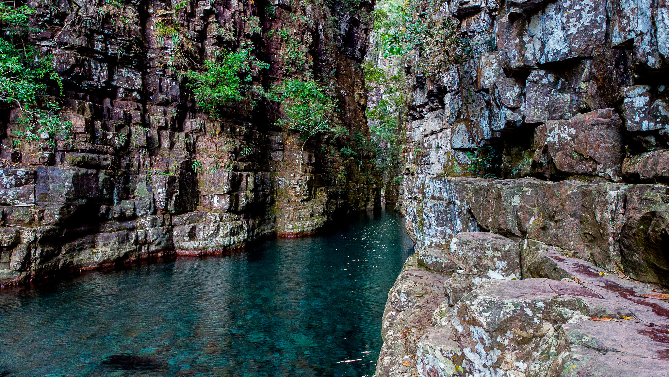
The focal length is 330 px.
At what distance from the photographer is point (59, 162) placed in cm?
1148

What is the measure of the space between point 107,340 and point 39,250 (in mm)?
5758

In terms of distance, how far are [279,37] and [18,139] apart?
15.2m

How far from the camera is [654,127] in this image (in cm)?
299

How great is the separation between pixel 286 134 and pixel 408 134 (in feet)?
25.9

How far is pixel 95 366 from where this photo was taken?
6.20 metres

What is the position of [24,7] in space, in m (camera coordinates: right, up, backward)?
(-11.14, 6.50, -11.79)

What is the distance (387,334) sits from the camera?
16.1ft

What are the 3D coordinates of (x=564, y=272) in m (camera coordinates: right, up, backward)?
(2.15, -0.78, -3.07)

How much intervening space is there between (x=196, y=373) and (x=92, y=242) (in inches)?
346

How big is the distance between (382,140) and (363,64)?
35.5ft

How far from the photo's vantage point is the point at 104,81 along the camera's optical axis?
1353cm

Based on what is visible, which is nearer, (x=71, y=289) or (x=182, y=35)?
(x=71, y=289)

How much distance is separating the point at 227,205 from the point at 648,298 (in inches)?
581

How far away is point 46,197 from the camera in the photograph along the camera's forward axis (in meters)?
11.0

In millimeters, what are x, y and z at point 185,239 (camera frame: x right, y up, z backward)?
(-6447, -2187, -14227)

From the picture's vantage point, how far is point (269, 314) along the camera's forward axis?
861cm

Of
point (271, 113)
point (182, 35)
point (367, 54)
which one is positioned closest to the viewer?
point (182, 35)

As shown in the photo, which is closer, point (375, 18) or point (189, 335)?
point (189, 335)

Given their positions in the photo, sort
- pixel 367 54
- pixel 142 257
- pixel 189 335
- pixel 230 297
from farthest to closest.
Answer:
pixel 367 54 → pixel 142 257 → pixel 230 297 → pixel 189 335

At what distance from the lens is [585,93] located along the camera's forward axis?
403 centimetres

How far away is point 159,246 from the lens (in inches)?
539

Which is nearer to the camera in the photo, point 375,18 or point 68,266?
point 68,266
